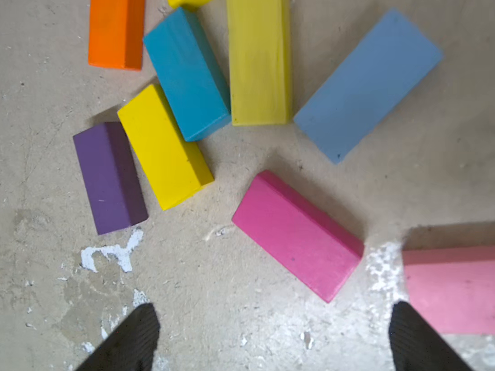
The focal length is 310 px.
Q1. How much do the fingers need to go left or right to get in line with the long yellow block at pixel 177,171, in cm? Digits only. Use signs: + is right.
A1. -5.1

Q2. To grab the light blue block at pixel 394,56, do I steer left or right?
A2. right

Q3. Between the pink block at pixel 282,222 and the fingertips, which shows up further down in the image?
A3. The fingertips.

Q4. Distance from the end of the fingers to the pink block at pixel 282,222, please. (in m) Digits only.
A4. 0.054

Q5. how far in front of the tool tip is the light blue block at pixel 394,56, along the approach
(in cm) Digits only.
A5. 6.6

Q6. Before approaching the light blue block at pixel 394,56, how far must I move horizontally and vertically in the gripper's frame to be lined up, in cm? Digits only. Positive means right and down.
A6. (5.0, -6.3)

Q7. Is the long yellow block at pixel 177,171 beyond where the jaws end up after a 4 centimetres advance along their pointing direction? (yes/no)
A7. Yes.

